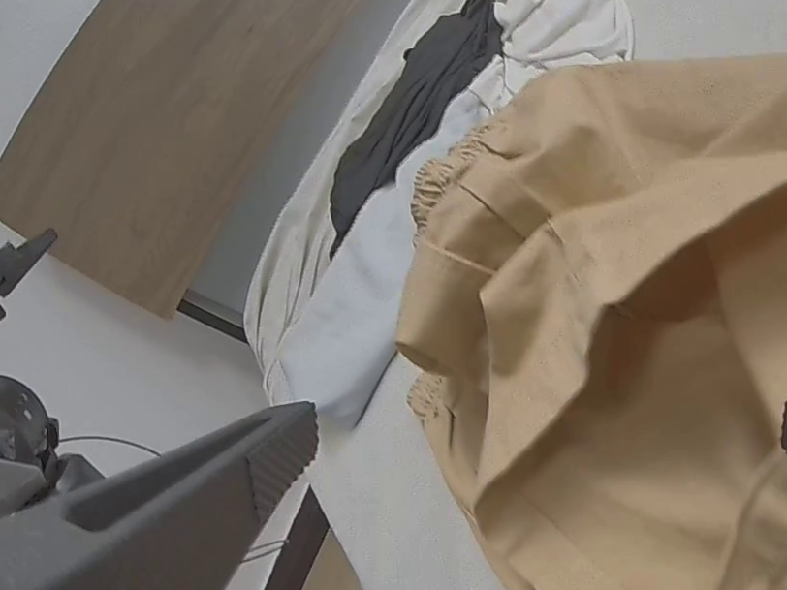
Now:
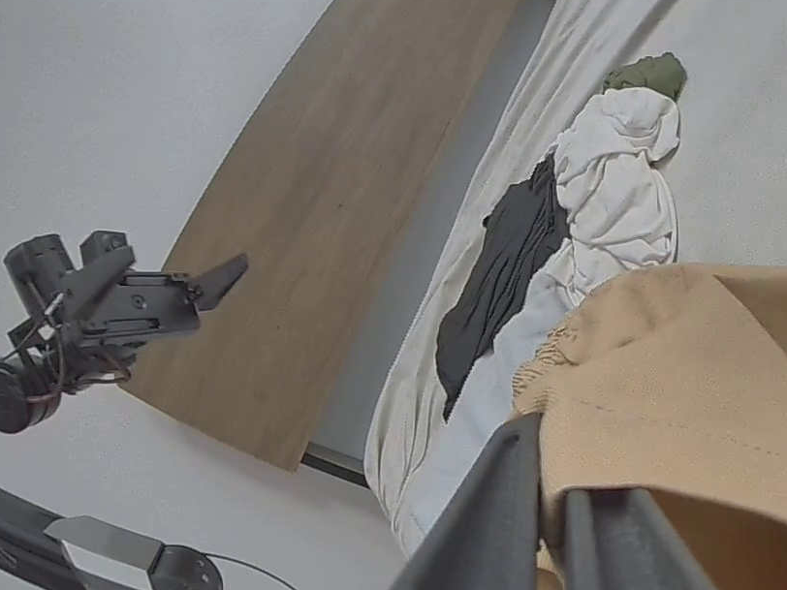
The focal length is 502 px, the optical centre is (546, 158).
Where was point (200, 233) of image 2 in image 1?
[92, 43]
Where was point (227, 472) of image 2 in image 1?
[99, 315]
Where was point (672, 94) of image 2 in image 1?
out of view
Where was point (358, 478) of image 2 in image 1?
[236, 331]
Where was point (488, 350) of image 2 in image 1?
[390, 180]
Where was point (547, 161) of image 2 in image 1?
out of view
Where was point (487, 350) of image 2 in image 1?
[389, 180]
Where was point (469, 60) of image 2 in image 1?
out of view
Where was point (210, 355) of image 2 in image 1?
[88, 180]
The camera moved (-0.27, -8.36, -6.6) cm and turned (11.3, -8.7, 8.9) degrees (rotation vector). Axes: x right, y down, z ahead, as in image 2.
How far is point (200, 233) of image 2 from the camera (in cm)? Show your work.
Same point in image 1: (92, 43)
Lens distortion: too large to triangulate
Depth by eye ≈ 84.7 cm
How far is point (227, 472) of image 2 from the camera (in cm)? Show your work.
Same point in image 1: (99, 315)
Lens distortion: too large to triangulate
Depth by eye ≈ 81.1 cm
